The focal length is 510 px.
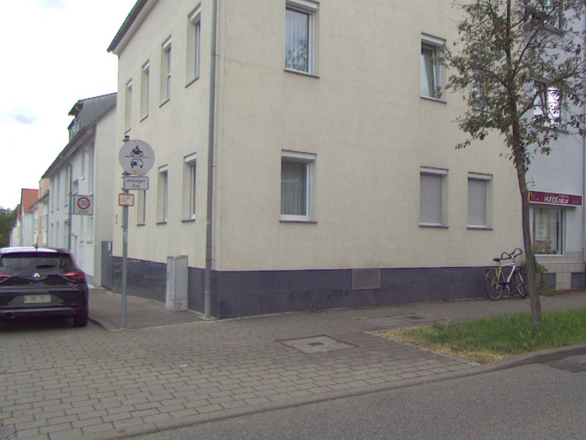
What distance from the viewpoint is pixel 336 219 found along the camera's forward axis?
10720 millimetres

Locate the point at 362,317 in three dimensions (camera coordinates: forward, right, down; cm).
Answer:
(923, 126, 170)

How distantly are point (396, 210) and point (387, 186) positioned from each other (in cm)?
59

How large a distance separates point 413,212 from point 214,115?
202 inches

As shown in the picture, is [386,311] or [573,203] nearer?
[386,311]

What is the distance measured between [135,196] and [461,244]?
8996 millimetres

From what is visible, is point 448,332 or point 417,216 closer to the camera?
point 448,332

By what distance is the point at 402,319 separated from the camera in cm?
901

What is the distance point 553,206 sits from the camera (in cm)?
1591

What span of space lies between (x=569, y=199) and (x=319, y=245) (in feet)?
30.4

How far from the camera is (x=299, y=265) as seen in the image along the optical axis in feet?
33.5

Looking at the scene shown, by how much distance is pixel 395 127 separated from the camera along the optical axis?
456 inches

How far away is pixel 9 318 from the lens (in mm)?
9735

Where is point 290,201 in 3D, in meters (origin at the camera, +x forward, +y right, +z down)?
(10.78, -0.04, -0.38)

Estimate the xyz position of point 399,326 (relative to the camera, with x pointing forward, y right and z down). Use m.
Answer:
(8.28, 1.73, 1.68)

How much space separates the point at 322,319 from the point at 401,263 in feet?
11.4

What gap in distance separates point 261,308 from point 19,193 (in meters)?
64.1

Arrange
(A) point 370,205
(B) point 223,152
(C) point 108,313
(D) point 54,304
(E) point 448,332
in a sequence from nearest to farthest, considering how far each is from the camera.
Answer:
1. (E) point 448,332
2. (D) point 54,304
3. (B) point 223,152
4. (C) point 108,313
5. (A) point 370,205

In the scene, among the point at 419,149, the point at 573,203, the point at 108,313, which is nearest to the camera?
the point at 108,313

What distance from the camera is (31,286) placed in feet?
27.5

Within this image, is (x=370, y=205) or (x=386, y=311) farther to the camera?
(x=370, y=205)

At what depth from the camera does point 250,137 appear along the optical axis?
383 inches

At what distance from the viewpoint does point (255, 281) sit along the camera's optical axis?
382 inches
